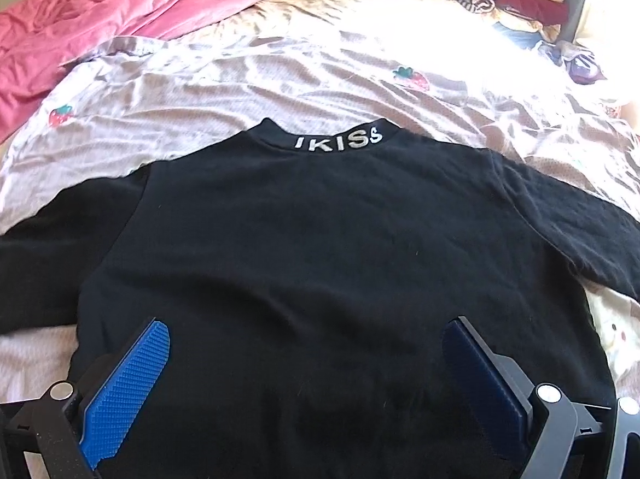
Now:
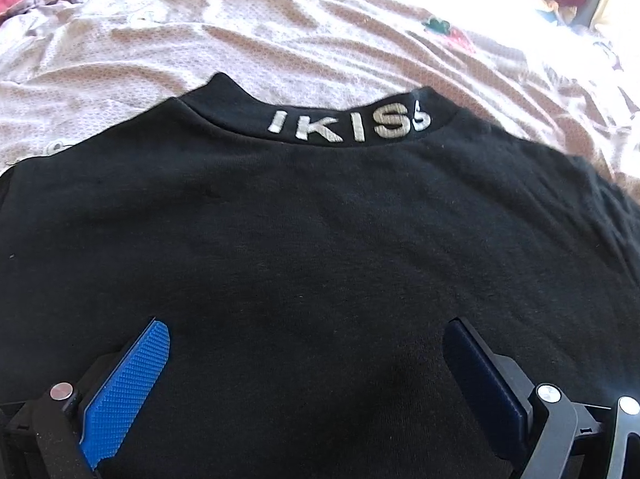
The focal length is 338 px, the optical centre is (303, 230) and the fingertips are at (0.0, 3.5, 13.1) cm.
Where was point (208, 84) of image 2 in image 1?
[260, 124]
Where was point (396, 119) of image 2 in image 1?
[360, 137]
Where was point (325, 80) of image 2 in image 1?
[325, 119]
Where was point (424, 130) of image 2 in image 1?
[378, 142]
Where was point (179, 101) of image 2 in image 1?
[248, 133]
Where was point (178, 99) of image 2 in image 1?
[247, 132]
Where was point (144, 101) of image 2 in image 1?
[220, 133]
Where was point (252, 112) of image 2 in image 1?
[286, 137]
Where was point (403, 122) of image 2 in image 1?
[364, 139]
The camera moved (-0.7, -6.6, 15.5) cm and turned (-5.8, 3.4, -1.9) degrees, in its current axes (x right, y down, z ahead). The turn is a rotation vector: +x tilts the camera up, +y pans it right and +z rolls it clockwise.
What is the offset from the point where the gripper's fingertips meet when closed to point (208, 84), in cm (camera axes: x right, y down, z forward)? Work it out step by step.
In image 1: (260, 124)
Lens distortion: too large to triangulate
Depth ≈ 16.4 cm
Right of the camera ≈ -5.1 cm
Down from the camera ≈ -7.8 cm
From the fingertips = (right, down, depth) - fingertips = (-5.1, -7.8, 16.4) - (0.0, 3.5, 13.1) = (-5.1, -11.3, 3.3) cm
Between the fingers? no
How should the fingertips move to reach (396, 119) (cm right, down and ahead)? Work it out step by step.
In image 1: (360, 137)
Lens distortion: small
With the camera's turn undone = (360, 137) rotated by (5.8, -3.4, 1.9) degrees = (345, 102)
Parallax in x = 345 - 396 = -51 px
Pixels from centre = 345 - 303 = 42 px
Depth = (focal length × move right - pixels from centre × move ahead) / parallax = (338 × (-0.7) - 42 × 15.5) / (-51) = (-236.6 - 651) / (-51) = -887.6 / (-51) = 17.4 cm
Right of the camera ≈ 5.1 cm
Down from the camera ≈ -6.1 cm
From the fingertips = (right, down, depth) - fingertips = (5.1, -6.1, 17.4) - (0.0, 3.5, 13.1) = (5.1, -9.6, 4.3) cm
Between the fingers? no
